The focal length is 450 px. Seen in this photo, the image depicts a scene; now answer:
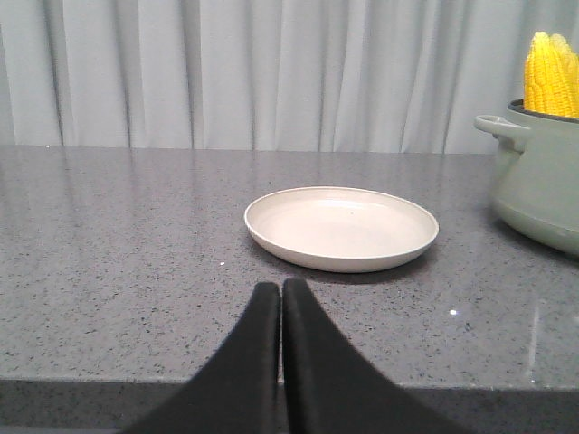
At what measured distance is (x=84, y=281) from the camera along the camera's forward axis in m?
0.387

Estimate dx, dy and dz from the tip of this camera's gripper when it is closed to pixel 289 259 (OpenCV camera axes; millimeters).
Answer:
(9, 24, 279)

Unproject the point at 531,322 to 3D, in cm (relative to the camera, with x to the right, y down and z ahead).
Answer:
(19.1, 9.3, 34.0)

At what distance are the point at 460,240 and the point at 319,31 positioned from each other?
49.8 cm

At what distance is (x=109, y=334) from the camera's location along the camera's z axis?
1.045 ft

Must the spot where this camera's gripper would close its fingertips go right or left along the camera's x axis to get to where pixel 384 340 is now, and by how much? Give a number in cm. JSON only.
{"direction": "right", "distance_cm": 7.4}

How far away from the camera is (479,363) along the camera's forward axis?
29.5 cm

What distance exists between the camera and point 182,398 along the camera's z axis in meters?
0.067

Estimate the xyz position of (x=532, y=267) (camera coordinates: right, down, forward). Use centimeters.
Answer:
(23.8, 6.4, 42.3)

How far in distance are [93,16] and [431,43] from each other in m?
0.601

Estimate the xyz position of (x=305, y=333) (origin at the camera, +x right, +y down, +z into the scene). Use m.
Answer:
(0.005, 0.026, 0.088)

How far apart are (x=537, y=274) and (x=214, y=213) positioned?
346 millimetres

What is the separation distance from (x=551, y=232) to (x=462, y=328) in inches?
6.54

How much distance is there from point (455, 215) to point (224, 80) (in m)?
0.490

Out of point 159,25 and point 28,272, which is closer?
point 28,272

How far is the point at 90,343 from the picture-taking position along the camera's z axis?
30.9 cm

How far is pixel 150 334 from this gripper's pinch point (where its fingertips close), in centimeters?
22.8

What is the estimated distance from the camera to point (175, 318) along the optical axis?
0.337m

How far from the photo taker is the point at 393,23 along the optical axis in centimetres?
80.8

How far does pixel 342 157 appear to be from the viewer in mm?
835

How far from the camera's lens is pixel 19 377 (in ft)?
0.911

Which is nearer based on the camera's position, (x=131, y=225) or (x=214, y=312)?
(x=214, y=312)

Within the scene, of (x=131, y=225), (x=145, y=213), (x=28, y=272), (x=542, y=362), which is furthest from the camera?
(x=145, y=213)

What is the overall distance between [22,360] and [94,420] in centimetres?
6.2

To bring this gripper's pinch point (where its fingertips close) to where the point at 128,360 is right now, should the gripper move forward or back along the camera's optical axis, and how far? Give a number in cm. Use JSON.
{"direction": "forward", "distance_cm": 17.3}

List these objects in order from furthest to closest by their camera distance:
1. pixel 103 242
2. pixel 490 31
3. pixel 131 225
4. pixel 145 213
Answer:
pixel 490 31
pixel 145 213
pixel 131 225
pixel 103 242

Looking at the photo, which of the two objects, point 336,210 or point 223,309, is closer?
point 223,309
